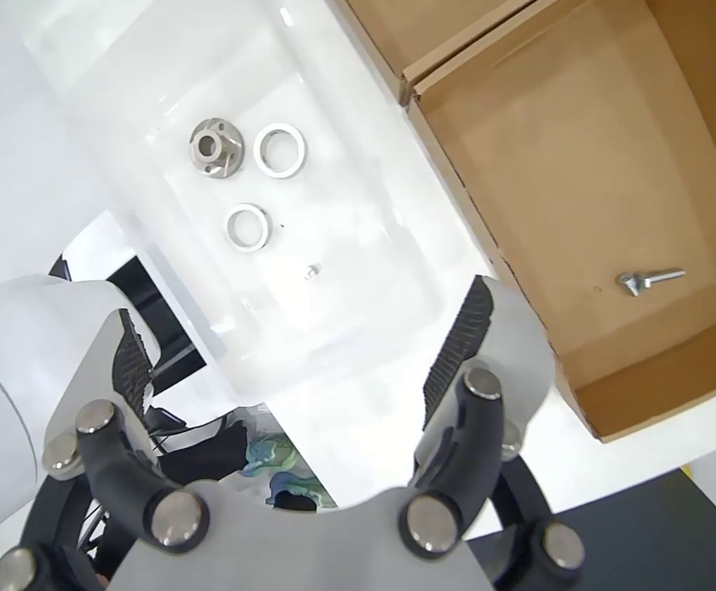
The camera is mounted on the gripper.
Where along the depth axis is point (336, 275), counting from the camera? I need it in cm. Leave out the unit.
34.4
Measure the straight-line distance from point (24, 67) to point (0, 164). I need it in cm. Leave out the unit.
35.4
Relative to point (67, 337), how far back does point (24, 67) sit? I need it in cm. Leave out the unit.
54.0
Now find how far point (336, 275) is from point (345, 39). I need it in cm. Leave out the unit.
21.2
In this image, is point (109, 412) over 20 centimeters away from the camera?
no
Is point (0, 164) nearer to the point the photo was taken from than point (277, 126)?
no
Estimate the distance between the camera and point (345, 39). I need it in cm. Leave out the unit.
28.5
